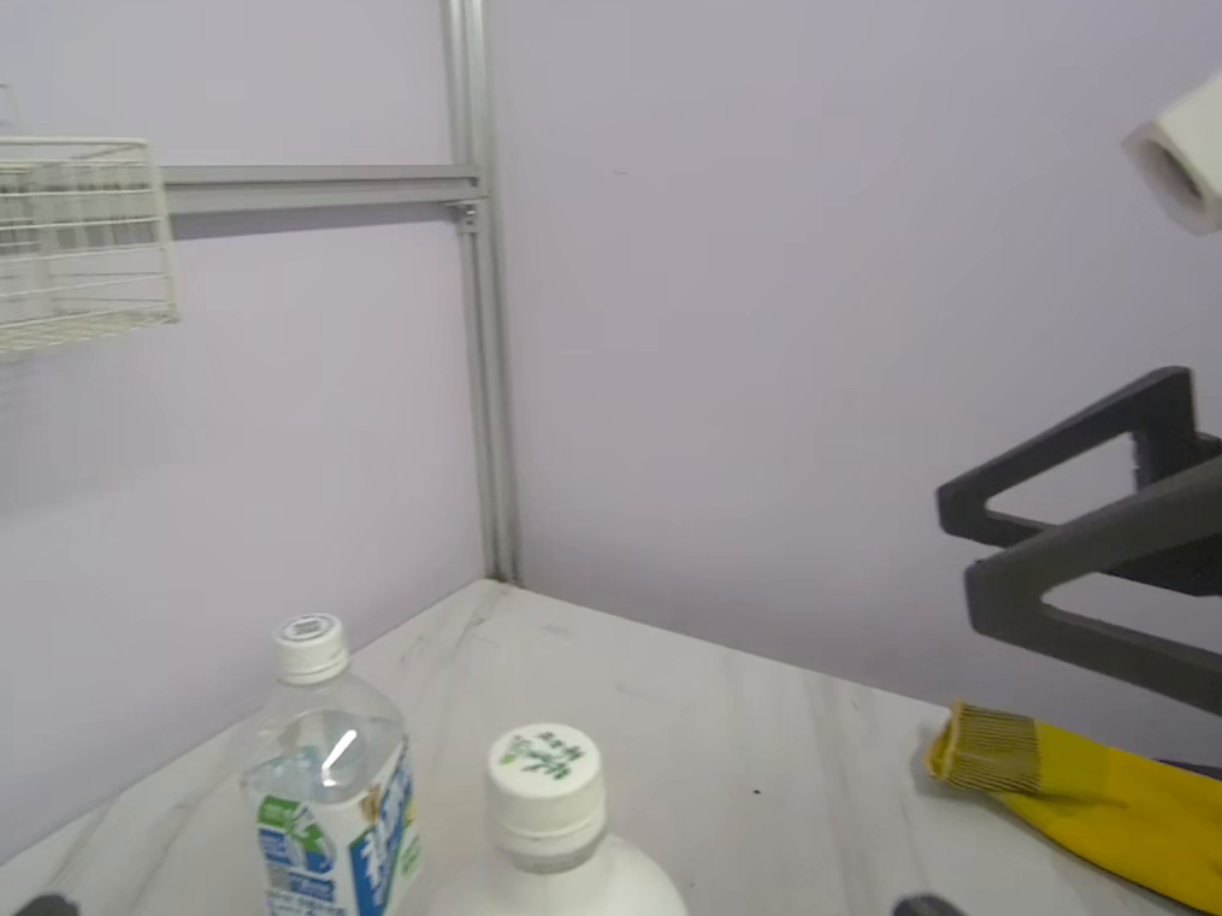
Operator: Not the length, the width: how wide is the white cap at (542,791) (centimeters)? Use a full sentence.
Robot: The white cap at (542,791) is roughly 2.9 cm across.
